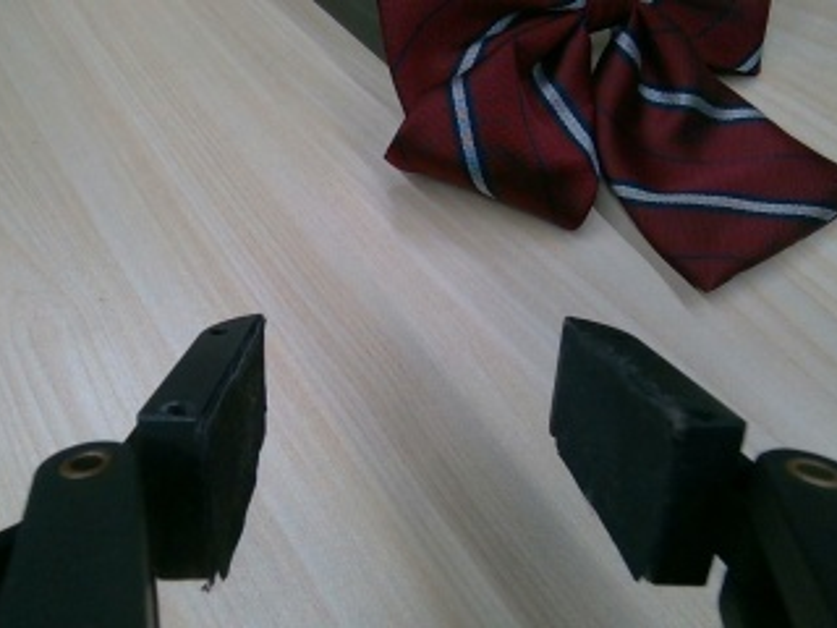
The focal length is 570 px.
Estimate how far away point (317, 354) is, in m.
0.179
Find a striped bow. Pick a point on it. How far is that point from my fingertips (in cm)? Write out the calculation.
Where the fingertips would meet: at (400, 347), depth ≈ 11.2 cm
Striped bow: at (524, 124), depth ≈ 16.5 cm
Forward = object depth − fingertip depth = 16.5 − 11.2 = 5.3 cm
Right of the fingertips ≈ 4.1 cm
Down from the fingertips ≈ -6.2 cm
Distance = √(forward² + right² + down²) = √(5.3² + 4.1² + (-6.2)²) = 9.1 cm
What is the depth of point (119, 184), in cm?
21.4
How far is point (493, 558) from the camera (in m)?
0.151
